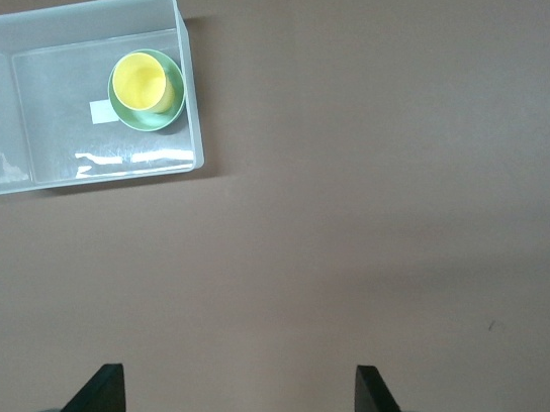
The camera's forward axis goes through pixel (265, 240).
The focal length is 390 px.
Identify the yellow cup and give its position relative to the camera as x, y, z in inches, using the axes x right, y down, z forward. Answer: -7.0, -8.7, 22.4
